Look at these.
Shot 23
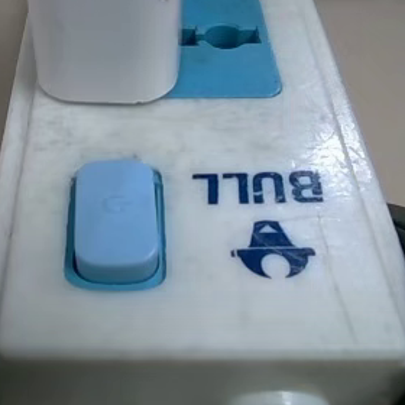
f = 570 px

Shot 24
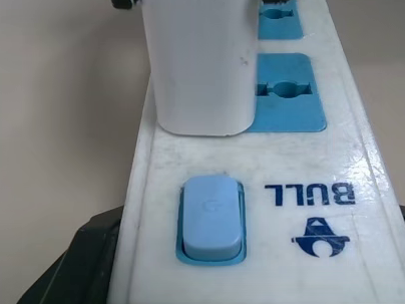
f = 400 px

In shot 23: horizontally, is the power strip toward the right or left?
right
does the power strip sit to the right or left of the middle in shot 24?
right
